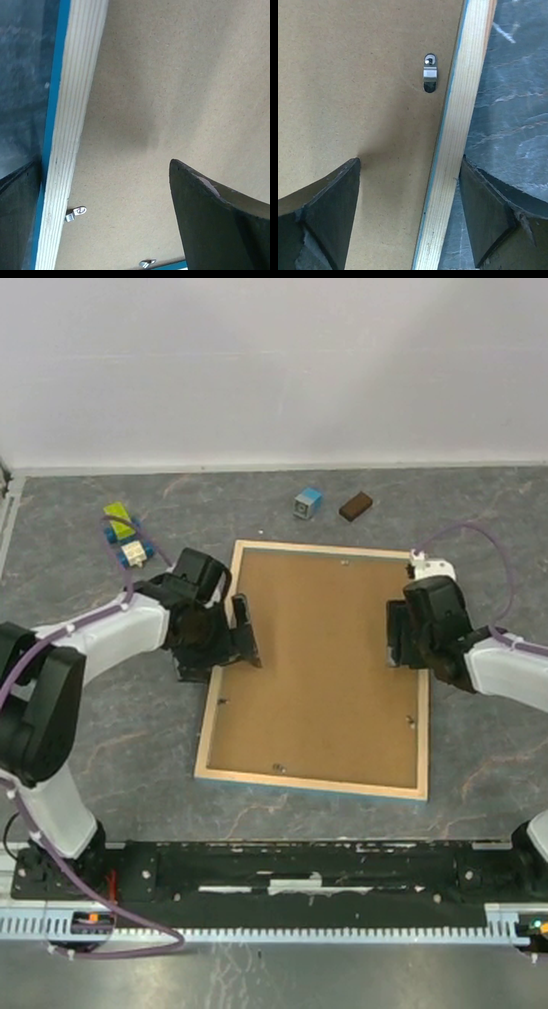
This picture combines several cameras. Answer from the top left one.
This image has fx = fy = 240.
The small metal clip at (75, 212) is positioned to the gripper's left.
